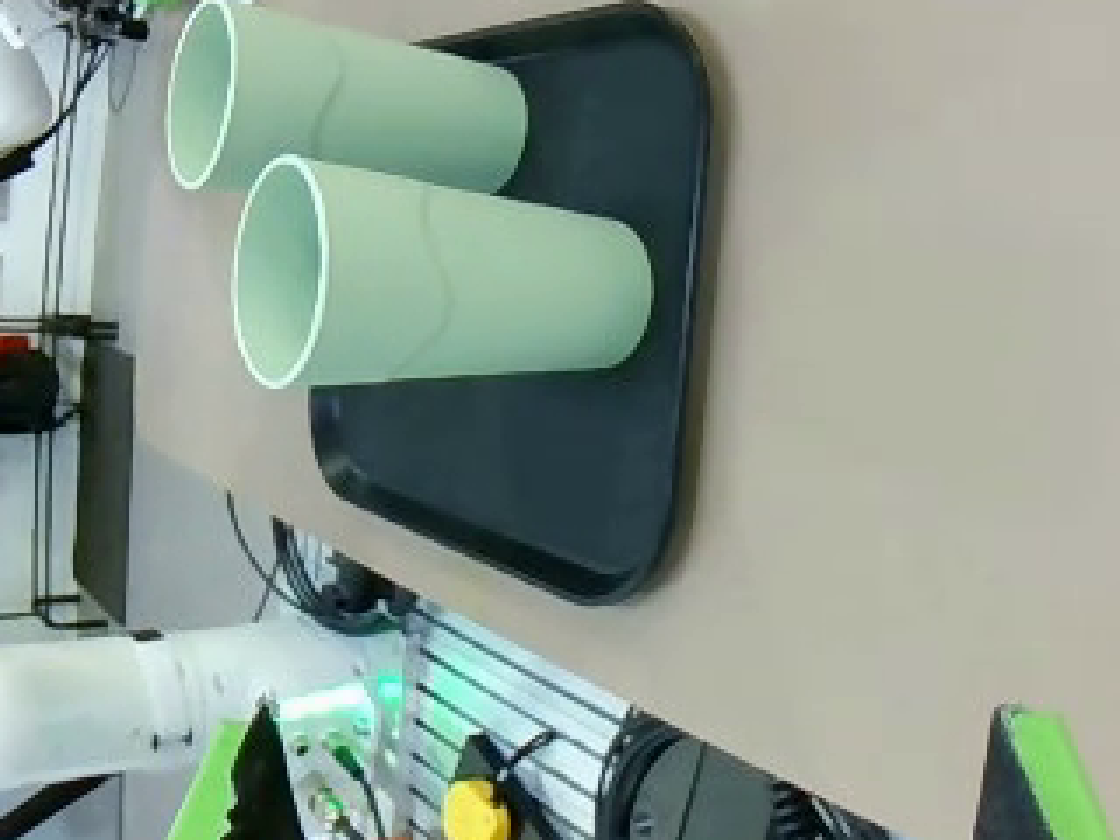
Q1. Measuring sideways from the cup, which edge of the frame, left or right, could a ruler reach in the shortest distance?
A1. left

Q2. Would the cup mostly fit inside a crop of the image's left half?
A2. yes

